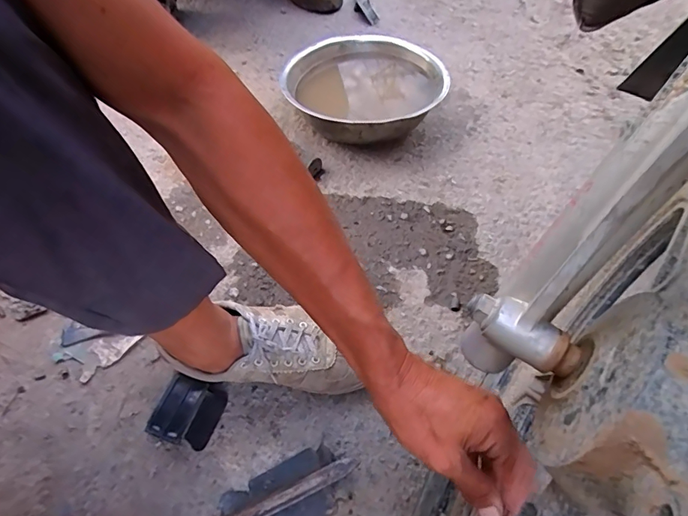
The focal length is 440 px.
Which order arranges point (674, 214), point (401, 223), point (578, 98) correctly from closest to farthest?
point (674, 214) < point (401, 223) < point (578, 98)

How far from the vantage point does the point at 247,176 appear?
0.298 metres

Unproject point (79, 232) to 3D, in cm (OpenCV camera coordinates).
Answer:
(-14.7, -1.4, 24.4)

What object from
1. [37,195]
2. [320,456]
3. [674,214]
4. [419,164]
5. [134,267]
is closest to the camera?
[37,195]

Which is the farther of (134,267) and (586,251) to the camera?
(134,267)

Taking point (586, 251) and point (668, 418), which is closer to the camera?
point (668, 418)

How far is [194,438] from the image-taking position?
0.489 m

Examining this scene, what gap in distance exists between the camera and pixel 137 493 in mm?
478

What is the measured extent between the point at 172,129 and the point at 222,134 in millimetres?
33

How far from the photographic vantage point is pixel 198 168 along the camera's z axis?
0.307 meters

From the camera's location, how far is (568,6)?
106.5 cm

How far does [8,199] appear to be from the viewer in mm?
213

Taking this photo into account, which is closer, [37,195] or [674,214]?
[37,195]

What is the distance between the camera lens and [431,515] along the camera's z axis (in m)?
0.388

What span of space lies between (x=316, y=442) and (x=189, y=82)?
394 millimetres

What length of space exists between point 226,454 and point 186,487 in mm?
52

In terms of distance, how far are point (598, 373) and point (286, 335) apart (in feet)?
1.121

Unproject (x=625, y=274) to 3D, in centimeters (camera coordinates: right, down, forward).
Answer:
(26.6, 1.5, 41.3)

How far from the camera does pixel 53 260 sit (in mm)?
249

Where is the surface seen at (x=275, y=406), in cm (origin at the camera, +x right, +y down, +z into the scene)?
(-8.1, 17.6, 52.0)

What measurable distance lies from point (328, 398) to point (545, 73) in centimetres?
78.1

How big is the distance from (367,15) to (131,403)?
92.5 cm

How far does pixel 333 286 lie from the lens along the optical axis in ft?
1.040
